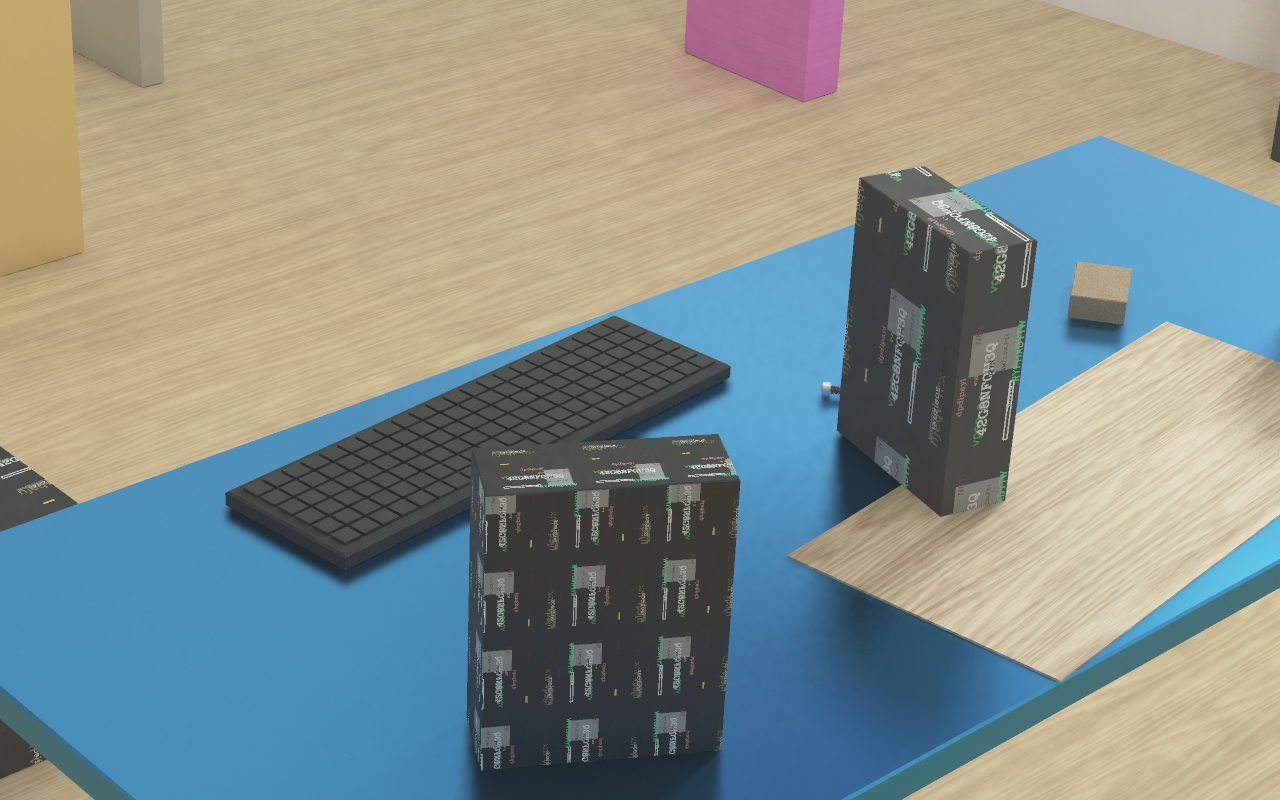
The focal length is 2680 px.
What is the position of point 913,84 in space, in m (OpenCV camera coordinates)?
(0.527, -0.608, 5.168)

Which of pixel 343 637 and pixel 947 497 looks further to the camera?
pixel 947 497

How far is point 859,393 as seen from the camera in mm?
2106

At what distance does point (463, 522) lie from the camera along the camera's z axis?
200.0 centimetres

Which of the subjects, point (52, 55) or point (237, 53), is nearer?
point (52, 55)

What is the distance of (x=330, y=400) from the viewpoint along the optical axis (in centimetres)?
392.9

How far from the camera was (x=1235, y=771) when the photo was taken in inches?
126.13

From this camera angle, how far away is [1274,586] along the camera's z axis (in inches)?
79.25

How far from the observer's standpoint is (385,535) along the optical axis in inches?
76.90

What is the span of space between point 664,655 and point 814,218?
292.7 centimetres

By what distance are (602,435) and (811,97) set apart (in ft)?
9.943

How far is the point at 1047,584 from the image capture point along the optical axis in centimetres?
195.6

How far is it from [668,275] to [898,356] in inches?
91.55

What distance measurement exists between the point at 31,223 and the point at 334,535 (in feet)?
8.014

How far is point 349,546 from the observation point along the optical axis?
1.936 metres

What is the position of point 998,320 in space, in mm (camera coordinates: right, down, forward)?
(264, -59, 1973)

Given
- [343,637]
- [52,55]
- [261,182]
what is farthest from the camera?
[261,182]

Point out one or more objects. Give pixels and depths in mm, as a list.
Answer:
- keyboard (437,435): 2082 mm
